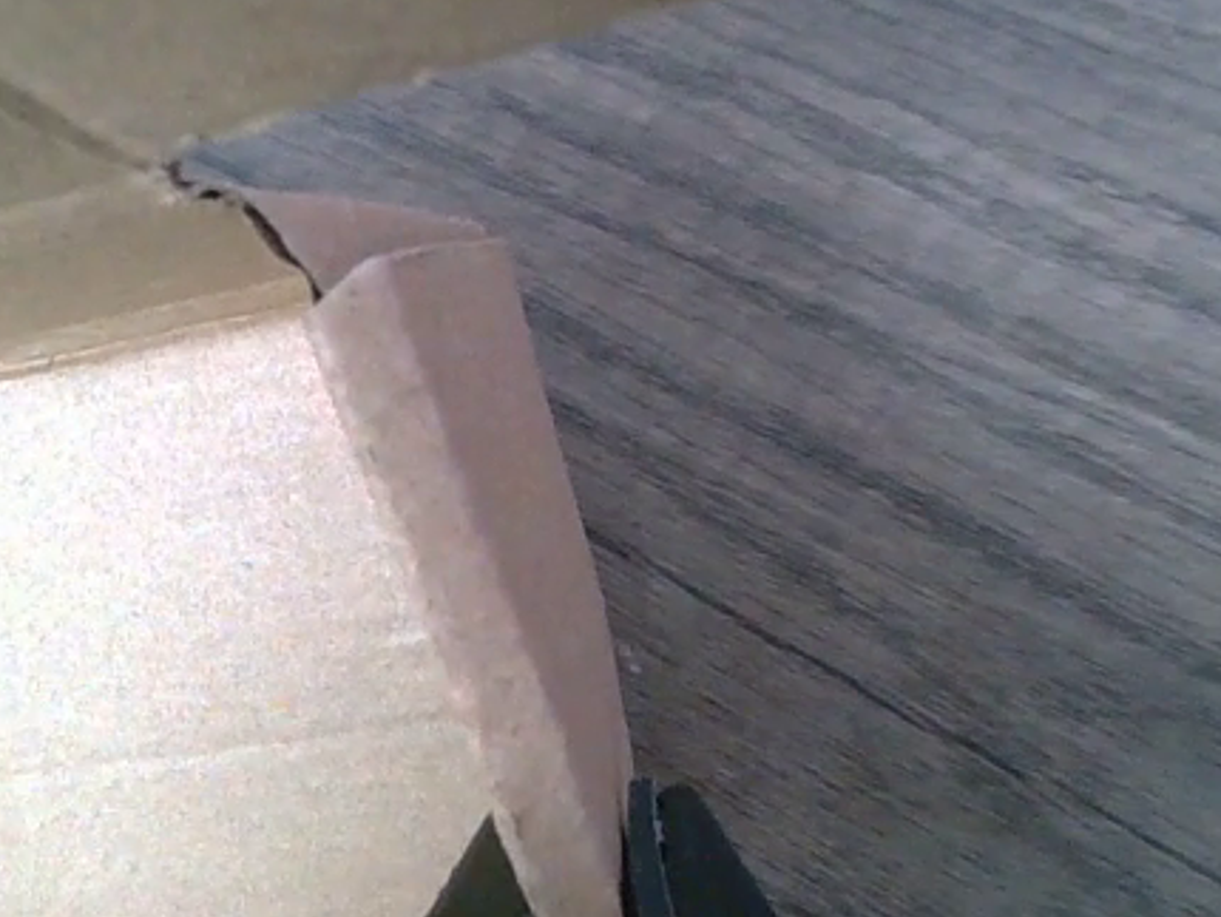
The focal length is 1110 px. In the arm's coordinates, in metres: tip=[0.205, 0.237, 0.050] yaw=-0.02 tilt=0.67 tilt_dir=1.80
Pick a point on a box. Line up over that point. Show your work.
Box: at (140, 594)
Spot straight below the gripper: (597, 851)
Gap right in the image ~ -0.048 m
Gap up in the image ~ 0.022 m
Image right, in the arm's axes = (cos(yaw), sin(yaw)) = (cos(-0.02), sin(-0.02)) = (1.000, -0.020)
Image up, in the arm's axes = (-sin(yaw), cos(yaw)) = (0.020, 1.000)
Move = gap right * image right + gap up * image up = -0.048 * (1.000, -0.020) + 0.022 * (0.020, 1.000) = (-0.048, 0.023) m
New position = tip + move = (0.205, 0.237) + (-0.048, 0.023) = (0.157, 0.260) m
Distance to move = sqrt((-0.048)**2 + 0.023**2) = 0.053 m
Lined up before the move (within 0.02 m)? 0.053 >= 0.02, so no
